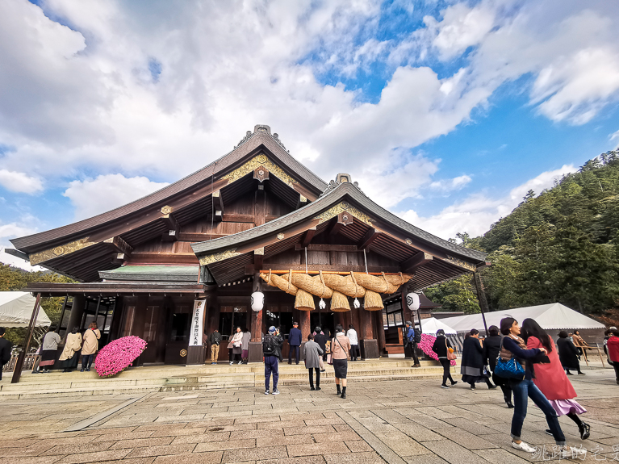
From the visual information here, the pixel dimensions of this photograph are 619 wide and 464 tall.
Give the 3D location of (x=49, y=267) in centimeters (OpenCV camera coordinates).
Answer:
(-955, 130, 1046)

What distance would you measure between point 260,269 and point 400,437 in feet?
25.0

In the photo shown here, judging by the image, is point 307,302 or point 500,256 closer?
point 307,302

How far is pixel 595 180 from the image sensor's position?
55213mm

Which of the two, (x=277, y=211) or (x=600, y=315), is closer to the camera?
(x=277, y=211)

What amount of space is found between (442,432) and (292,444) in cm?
202

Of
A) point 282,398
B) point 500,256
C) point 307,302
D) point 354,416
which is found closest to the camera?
point 354,416

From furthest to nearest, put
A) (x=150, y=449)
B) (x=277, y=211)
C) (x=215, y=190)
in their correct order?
(x=277, y=211) > (x=215, y=190) > (x=150, y=449)

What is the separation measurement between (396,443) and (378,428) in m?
0.56

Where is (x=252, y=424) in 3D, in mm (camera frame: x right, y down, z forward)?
(-858, 2856, 4287)

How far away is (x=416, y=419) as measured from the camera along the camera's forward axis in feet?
14.8

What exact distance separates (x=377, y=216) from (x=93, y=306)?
12161mm

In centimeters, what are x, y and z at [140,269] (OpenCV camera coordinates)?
(-659, 147, 1111)

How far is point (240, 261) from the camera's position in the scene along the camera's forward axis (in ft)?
33.8

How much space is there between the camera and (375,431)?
3889mm

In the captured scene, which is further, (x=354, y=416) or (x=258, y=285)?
(x=258, y=285)

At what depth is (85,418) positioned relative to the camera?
16.1 ft

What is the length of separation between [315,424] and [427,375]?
22.1 feet

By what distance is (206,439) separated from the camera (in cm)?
366

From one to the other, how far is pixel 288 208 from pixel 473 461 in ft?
39.8

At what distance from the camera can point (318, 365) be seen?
7235mm

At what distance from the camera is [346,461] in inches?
117

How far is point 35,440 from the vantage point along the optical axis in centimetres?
383
